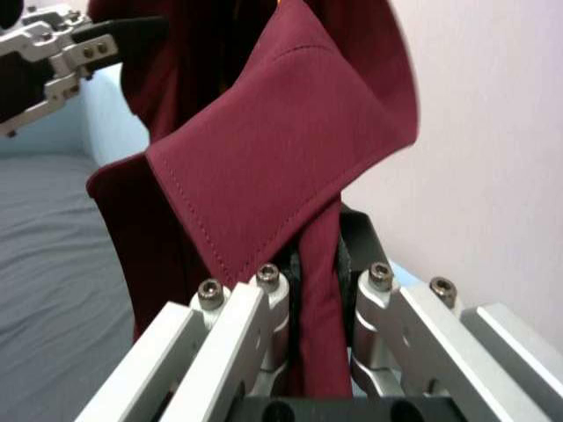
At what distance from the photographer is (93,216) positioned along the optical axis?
0.883 m

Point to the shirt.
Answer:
(264, 158)
